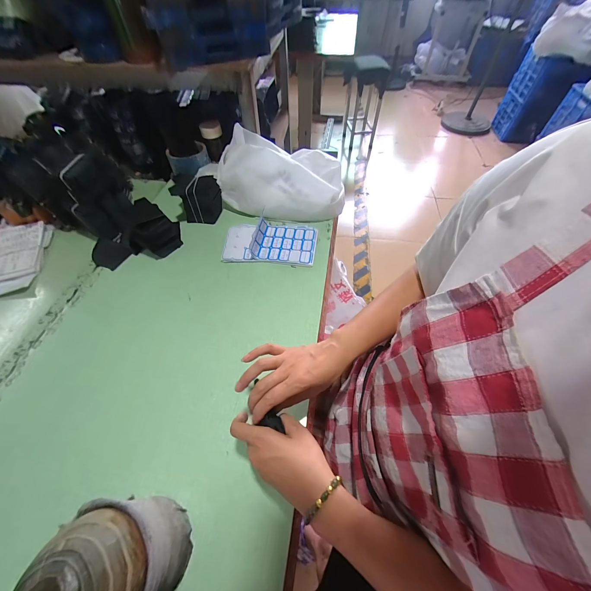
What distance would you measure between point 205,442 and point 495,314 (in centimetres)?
40.4

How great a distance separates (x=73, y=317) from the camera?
0.516 meters

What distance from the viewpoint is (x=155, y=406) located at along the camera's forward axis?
423 millimetres

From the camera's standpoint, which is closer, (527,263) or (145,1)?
(527,263)

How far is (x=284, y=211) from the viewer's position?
647 millimetres

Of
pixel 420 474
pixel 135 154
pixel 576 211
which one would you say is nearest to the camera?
pixel 576 211

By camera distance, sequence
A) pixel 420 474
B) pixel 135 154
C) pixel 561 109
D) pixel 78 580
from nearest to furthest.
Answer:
pixel 78 580, pixel 420 474, pixel 135 154, pixel 561 109

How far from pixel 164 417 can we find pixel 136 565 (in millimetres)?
208

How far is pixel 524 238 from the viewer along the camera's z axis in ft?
0.625

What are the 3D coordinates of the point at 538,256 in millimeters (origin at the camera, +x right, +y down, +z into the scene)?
(171, -27, 181)

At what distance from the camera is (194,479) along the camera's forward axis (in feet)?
1.185

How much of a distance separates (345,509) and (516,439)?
0.555 feet

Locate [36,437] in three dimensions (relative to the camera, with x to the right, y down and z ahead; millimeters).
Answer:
(-399, 220, 397)

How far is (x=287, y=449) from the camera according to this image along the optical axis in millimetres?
288

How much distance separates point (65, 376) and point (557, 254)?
0.668 meters

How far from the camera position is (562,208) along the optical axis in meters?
0.175

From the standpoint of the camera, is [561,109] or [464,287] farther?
[561,109]

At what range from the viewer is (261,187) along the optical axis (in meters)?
0.630

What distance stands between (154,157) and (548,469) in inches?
40.28

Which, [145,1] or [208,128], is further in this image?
[208,128]

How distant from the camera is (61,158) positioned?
2.001 feet

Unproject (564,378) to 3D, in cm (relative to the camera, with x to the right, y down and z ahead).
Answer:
(16.2, 5.0, 15.5)

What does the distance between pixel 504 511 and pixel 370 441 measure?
201 millimetres
